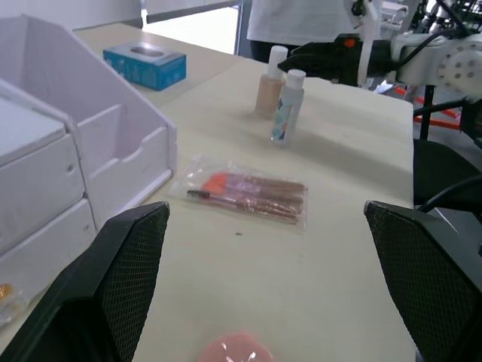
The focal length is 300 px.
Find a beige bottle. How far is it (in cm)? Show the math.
Position in the image: (272, 82)
Edge pixels: (261, 116), (282, 46)
Size in pixels = sqrt((282 - 261)**2 + (116 - 46)**2) = 73 px
Actual size ~ 10.9 cm
Depth = focal length * actual size / size in pixels = 300 * 10.9 / 73 = 44.8 cm
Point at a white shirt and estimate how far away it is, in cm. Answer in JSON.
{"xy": [282, 22], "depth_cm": 83.2}
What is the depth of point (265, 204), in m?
0.318
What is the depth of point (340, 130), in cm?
46.9
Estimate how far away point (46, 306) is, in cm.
5.5
